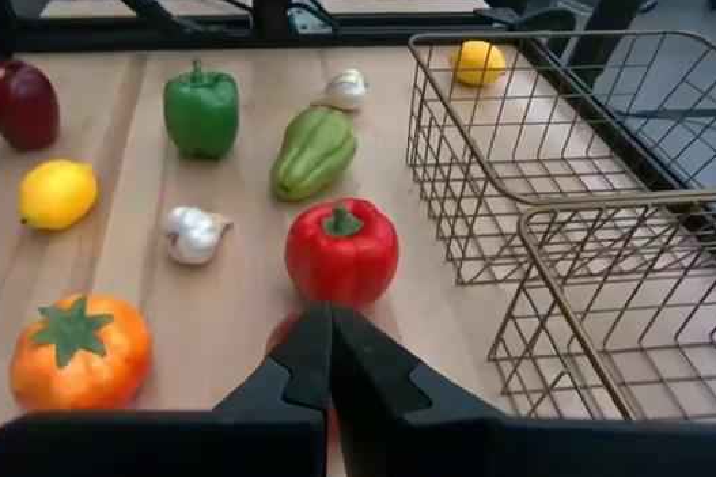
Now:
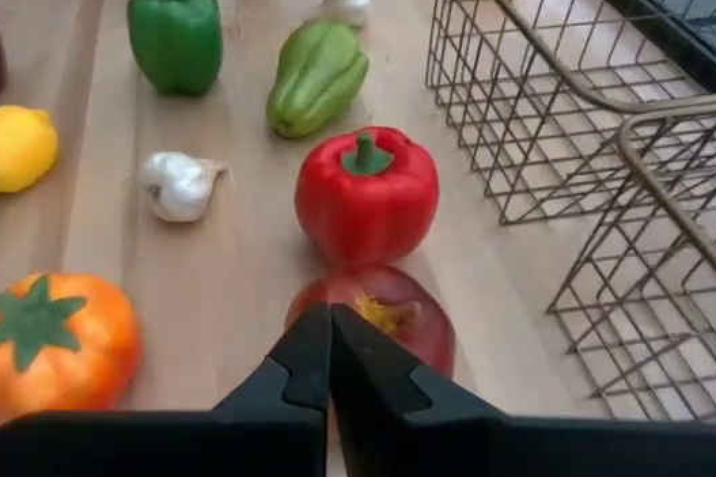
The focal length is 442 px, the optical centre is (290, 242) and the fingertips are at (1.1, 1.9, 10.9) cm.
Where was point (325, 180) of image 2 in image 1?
[307, 238]
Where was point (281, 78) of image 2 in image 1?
[284, 152]
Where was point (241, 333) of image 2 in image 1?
[232, 357]
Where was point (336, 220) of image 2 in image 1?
[314, 271]
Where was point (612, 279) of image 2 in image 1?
[526, 334]
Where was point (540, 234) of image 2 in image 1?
[490, 294]
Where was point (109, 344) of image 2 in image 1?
[128, 353]
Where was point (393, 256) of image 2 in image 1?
[359, 304]
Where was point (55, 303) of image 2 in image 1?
[90, 317]
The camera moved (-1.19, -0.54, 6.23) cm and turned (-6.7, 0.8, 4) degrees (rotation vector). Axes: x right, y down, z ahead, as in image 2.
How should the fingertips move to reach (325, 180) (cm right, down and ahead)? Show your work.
Match in image 1: (307, 238)
Lens distortion: small
Corrected for the turn = (307, 238) rotated by (6.7, -0.8, -4) degrees = (299, 185)
Parallax in x = 299 − 325 = -26 px
Pixels from centre = 299 − 290 = 9 px
Depth = (focal length × move right − pixels from centre × move ahead) ÷ parallax = (442 × (-1.19) − 9 × 6.23) ÷ (-26) = (-525.98 − 56.07) ÷ (-26) = -582.05 ÷ (-26) = 22.4 cm
Right of the camera = (x − centre x) × depth ÷ focal length = (325 − 290) × 22.4 ÷ 442 = 1.8 cm
Down from the camera = (y − centre y) × depth ÷ focal length = (180 − 242) × 22.4 ÷ 442 = -3.1 cm
Offset = (right, down, depth) − fingertips = (1.8, -3.1, 22.4) − (1.1, 1.9, 10.9) = (0.7, -5.0, 11.5) cm
If I closed now, would that point be between the fingertips? no
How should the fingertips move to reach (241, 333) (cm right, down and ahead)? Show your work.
Match in image 1: (232, 357)
Lens distortion: small
Corrected for the turn = (232, 357) rotated by (6.7, -0.8, -4) degrees = (233, 307)
Parallax in y = 307 − 333 = -26 px
Pixels from centre = 307 − 242 = 65 px
Depth = (focal length × move down − pixels from centre × move ahead) ÷ parallax = (442 × (-0.54) − 65 × 6.23) ÷ (-26) = (-238.68 − 404.95) ÷ (-26) = -643.63 ÷ (-26) = 24.8 cm
Right of the camera = (x − centre x) × depth ÷ focal length = (241 − 290) × 24.8 ÷ 442 = -2.7 cm
Down from the camera = (y − centre y) × depth ÷ focal length = (333 − 242) × 24.8 ÷ 442 = 5.1 cm
Offset = (right, down, depth) − fingertips = (-2.7, 5.1, 24.8) − (1.1, 1.9, 10.9) = (-3.8, 3.2, 13.9) cm
If I closed now, would that point be between the fingertips? no
